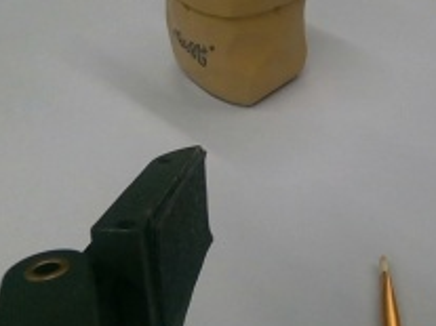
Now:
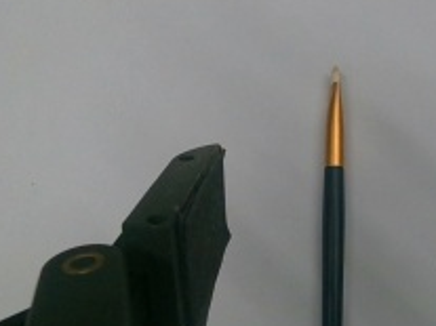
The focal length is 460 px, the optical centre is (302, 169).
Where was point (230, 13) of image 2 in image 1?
[278, 209]
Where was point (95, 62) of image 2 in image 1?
hidden
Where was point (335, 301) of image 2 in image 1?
out of view
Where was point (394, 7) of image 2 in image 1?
[426, 197]
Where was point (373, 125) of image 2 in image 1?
[426, 310]
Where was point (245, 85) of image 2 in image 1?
[297, 275]
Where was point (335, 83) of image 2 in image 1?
[384, 270]
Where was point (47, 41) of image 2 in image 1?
hidden
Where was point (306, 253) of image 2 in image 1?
out of view
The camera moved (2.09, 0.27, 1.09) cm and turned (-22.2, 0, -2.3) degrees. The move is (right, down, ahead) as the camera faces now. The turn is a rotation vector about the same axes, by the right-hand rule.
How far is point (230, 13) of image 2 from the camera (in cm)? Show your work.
Match in image 1: (278, 209)
Lens distortion: small
With the camera's turn undone = (278, 209) rotated by (22.2, 0, 2.3) degrees = (279, 25)
Disparity in x = 279 - 230 = 49 px
Pixels from centre = 279 - 302 = -23 px
Depth = (focal length * move right - pixels from centre * move ahead) / disparity = (460 * 2.09 - (-23) * 1.09) / 49 = (961.4 - (-25.07)) / 49 = 986.47 / 49 = 20.1 cm
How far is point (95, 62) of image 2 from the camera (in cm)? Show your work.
Match in image 1: hidden, so can't triangulate
Depth by eye: about 19.0 cm
